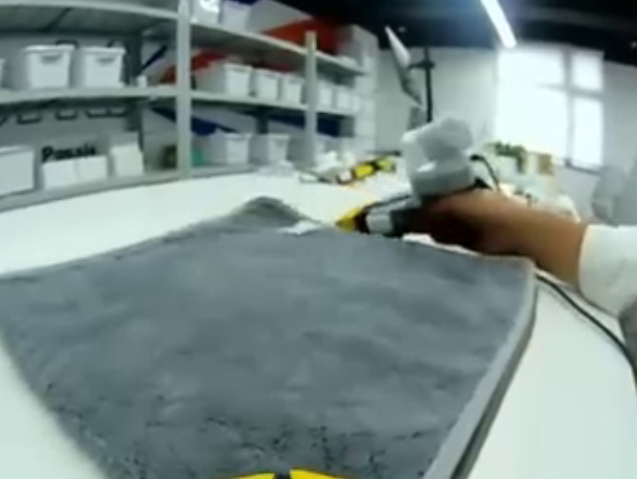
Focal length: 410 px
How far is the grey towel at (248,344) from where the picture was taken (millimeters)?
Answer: 199 millimeters
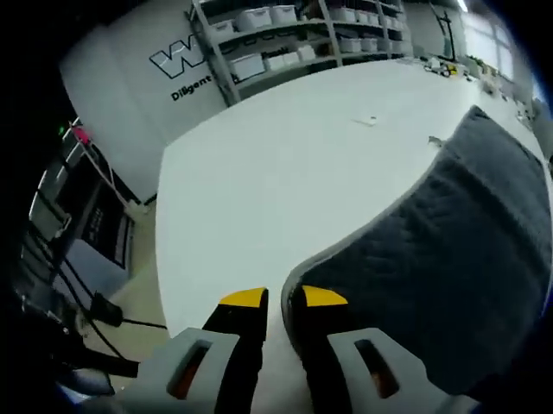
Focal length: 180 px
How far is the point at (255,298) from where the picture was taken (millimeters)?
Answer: 95 millimeters
